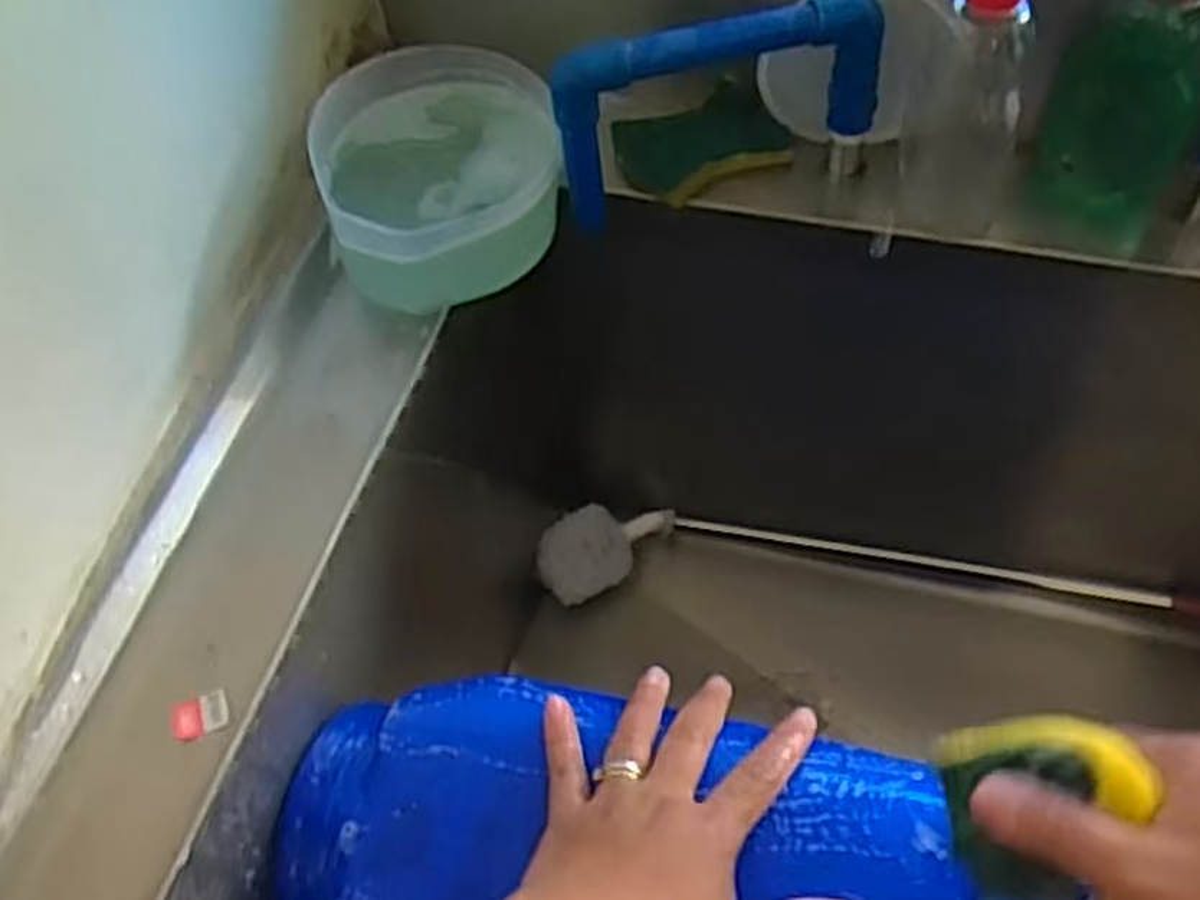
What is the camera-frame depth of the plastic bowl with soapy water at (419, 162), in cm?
64.5
